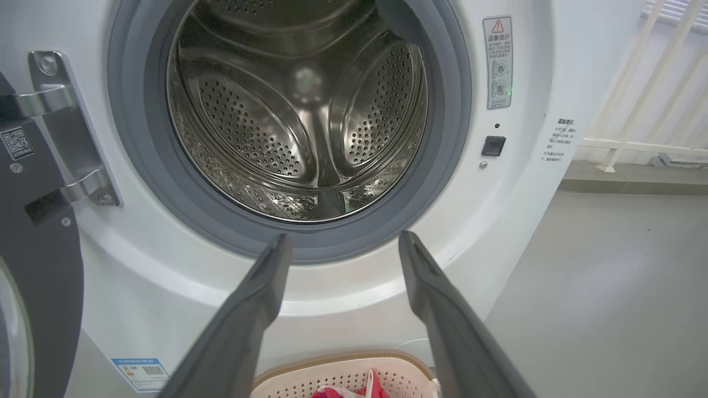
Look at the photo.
sensor-to-pixel (155, 42) distance	21.5 centimeters
additional distance pixel (108, 119) beyond pixel (120, 22)	3.9 centimeters
pixel (128, 290) compared to pixel (634, 333), nearer	pixel (128, 290)
which farther pixel (446, 63) or pixel (486, 232)	pixel (486, 232)
Euclidean distance pixel (446, 63) to pixel (634, 333)	97.8 centimeters
pixel (155, 42) → pixel (108, 119) length	8.4 centimeters
